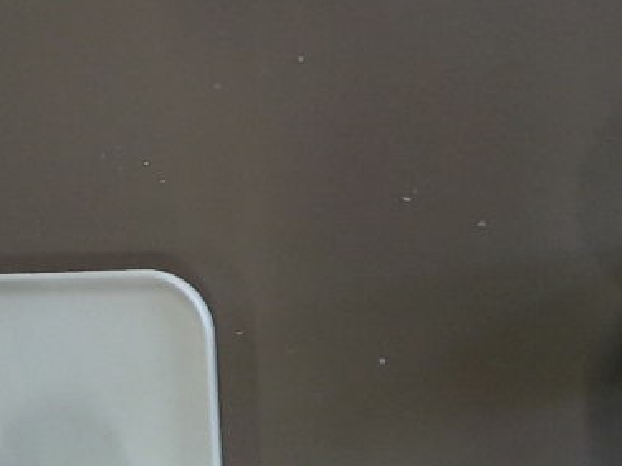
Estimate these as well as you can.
<question>Estimate how far the tray at (7, 384) lies from pixel (579, 116) in the physical scene.</question>
<answer>0.323 m</answer>
<question>Estimate how far pixel (293, 328) lies from pixel (553, 271) in the physical scene.</question>
<answer>0.125 m</answer>
<question>Estimate how far pixel (81, 354) lies from pixel (341, 443) in the physical scene.</question>
<answer>0.142 m</answer>
